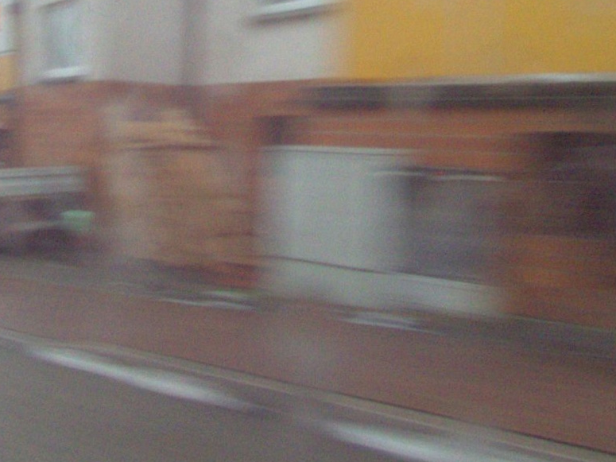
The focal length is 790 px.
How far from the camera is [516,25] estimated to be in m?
6.61

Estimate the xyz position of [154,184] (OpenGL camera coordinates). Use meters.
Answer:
(-1.95, 0.57, -9.95)

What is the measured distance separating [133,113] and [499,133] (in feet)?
19.2

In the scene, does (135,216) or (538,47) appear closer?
(538,47)

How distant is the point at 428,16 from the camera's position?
7.05 metres

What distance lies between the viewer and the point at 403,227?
21.9 feet

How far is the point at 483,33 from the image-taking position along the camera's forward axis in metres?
6.77

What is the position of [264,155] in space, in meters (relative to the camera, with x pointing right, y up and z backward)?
(-0.58, 0.96, -10.41)

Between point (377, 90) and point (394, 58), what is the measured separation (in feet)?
1.08

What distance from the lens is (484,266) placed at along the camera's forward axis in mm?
6421

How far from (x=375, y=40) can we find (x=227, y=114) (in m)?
3.91

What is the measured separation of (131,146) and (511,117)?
17.8 ft

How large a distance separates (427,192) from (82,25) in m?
6.66

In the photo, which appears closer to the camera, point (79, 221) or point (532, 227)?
point (532, 227)

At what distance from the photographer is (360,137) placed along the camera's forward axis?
283 inches

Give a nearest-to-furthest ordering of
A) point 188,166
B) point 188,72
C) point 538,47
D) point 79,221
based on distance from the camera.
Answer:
1. point 538,47
2. point 79,221
3. point 188,166
4. point 188,72

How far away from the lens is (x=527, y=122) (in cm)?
648

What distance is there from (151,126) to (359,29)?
11.1 ft

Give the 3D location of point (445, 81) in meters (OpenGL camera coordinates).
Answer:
(1.14, 1.23, -6.86)

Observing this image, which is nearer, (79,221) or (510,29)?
(510,29)

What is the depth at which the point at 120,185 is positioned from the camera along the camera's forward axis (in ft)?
34.5

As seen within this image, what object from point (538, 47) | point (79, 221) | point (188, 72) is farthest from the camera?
point (188, 72)

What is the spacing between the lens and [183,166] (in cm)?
1013
